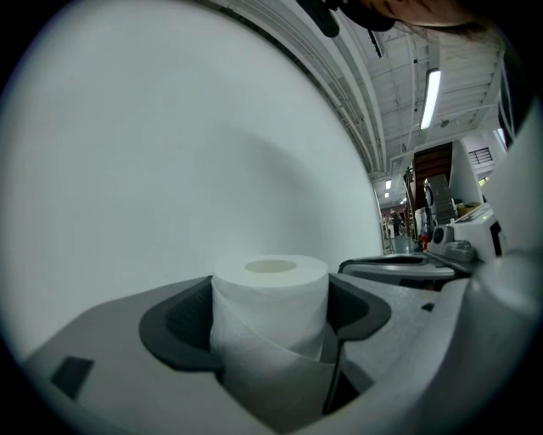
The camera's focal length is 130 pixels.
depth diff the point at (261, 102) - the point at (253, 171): 5.5 centimetres.
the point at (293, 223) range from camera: 21.6 centimetres.
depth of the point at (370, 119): 110.1 centimetres.
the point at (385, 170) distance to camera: 226.4 centimetres.
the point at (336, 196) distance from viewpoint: 40.6 centimetres.
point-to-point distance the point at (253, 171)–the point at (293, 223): 10.8 centimetres.
